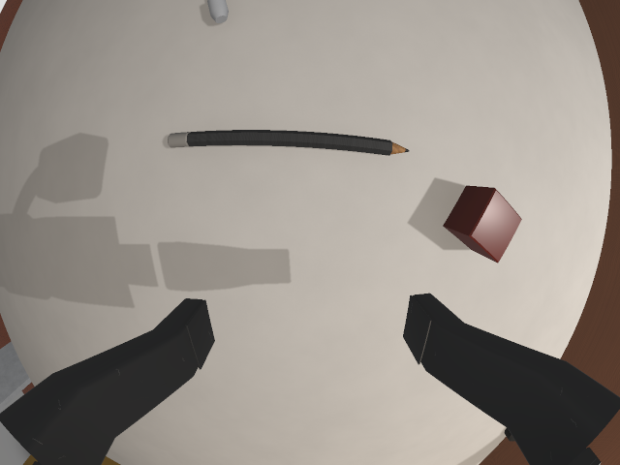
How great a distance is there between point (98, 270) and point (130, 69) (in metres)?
0.17

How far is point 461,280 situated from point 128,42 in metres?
0.32

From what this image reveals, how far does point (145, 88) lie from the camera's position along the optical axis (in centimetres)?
12.7

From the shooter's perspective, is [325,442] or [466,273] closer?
[466,273]

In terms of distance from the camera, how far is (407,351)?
0.17 m

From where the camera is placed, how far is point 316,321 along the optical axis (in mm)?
160

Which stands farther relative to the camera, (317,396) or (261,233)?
(317,396)

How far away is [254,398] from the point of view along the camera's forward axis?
0.581 feet

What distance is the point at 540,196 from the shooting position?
14.0 cm

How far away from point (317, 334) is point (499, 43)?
27.2 centimetres

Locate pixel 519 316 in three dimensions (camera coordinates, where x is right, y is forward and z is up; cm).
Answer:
(19.4, 16.2, -7.8)

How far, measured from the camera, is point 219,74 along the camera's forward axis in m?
0.13

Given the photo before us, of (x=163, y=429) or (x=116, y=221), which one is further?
(x=163, y=429)

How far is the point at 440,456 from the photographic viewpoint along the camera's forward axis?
21.2cm

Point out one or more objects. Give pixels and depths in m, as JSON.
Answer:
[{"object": "plug", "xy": [218, 10], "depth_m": 0.106}, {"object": "pencil", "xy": [286, 140], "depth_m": 0.128}, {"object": "block", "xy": [483, 221], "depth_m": 0.113}]

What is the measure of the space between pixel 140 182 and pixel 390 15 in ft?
0.68

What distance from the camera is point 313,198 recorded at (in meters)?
0.14

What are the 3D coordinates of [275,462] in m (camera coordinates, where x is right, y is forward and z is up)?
(-0.041, 0.205, -0.277)
